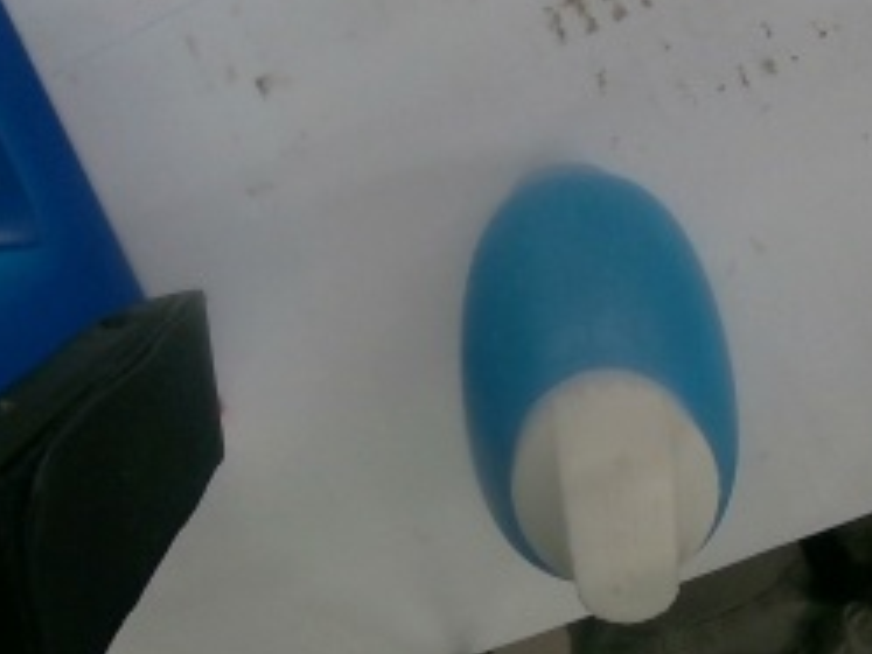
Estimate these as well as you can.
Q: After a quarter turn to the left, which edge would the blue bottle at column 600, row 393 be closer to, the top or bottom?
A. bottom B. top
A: B
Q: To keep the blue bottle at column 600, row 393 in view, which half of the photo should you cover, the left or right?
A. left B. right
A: A
